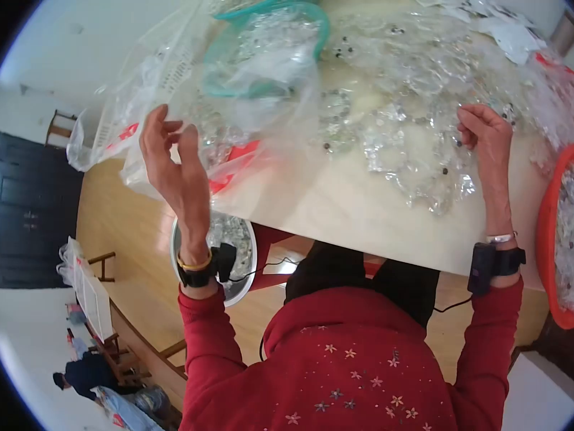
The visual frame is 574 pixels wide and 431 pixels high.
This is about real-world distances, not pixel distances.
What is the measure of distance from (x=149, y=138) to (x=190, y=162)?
0.177 ft

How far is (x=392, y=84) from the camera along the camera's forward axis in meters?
0.271

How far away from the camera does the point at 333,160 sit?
1.052 ft

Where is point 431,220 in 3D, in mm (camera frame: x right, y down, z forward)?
(204, 8, 264)

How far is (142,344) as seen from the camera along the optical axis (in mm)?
984

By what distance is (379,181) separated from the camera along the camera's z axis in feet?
0.963

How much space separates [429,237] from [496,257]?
4.23 inches

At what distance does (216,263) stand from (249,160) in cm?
15.6

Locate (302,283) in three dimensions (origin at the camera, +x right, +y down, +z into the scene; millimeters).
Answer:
(38, 171, 539)

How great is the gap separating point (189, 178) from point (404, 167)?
0.891 ft

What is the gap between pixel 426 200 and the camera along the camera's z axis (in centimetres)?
26.6

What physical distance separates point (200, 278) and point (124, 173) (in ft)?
0.646

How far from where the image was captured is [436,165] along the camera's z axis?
0.255m

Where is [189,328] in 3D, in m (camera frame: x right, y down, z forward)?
(-0.156, 0.176, 0.289)

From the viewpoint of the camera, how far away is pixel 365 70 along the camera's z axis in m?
0.292

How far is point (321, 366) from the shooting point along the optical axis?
225 millimetres

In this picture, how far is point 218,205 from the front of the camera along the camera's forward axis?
1.263ft
